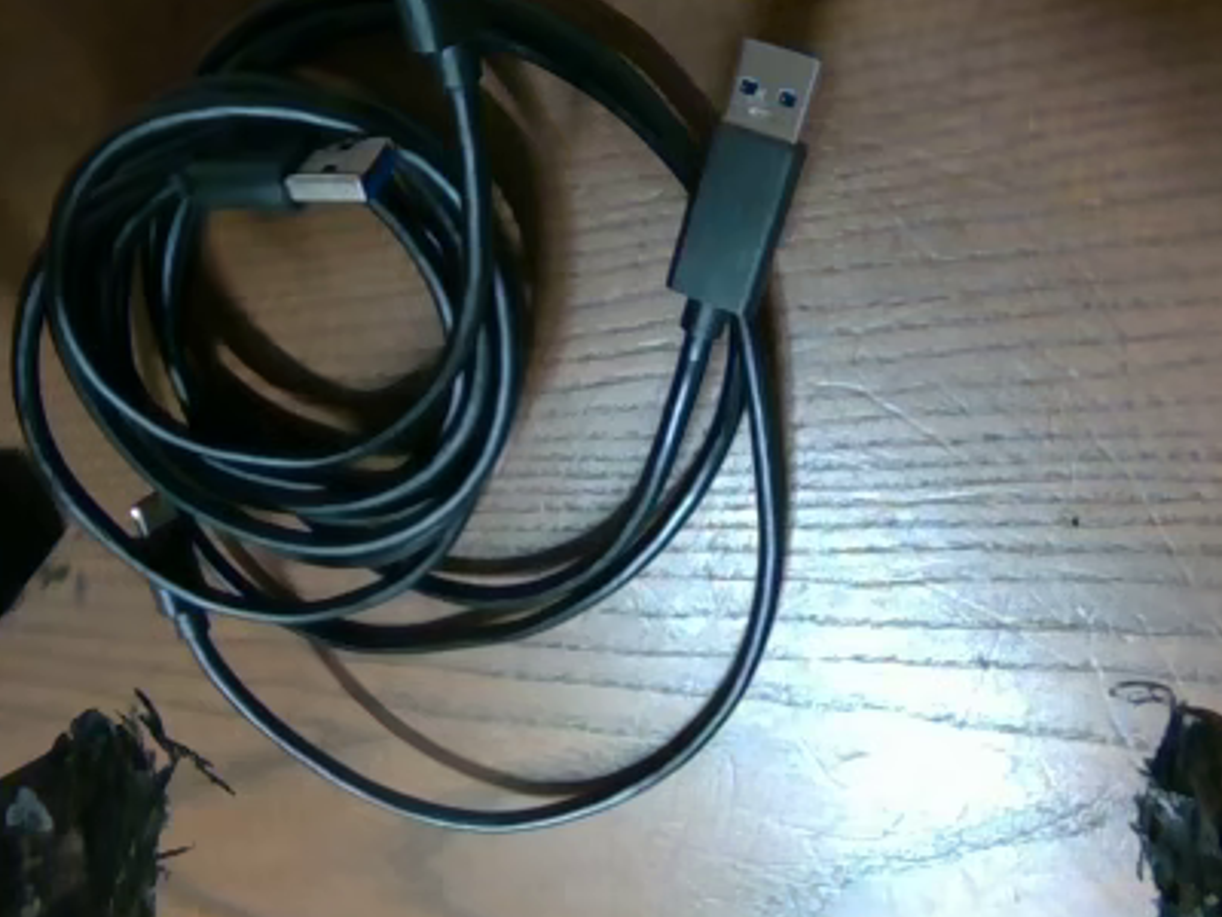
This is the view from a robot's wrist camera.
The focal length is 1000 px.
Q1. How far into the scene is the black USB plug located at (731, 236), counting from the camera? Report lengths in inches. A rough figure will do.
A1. about 6 inches

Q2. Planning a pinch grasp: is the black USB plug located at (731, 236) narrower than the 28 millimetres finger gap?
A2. yes

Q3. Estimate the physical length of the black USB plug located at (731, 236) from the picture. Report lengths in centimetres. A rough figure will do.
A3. about 4 centimetres

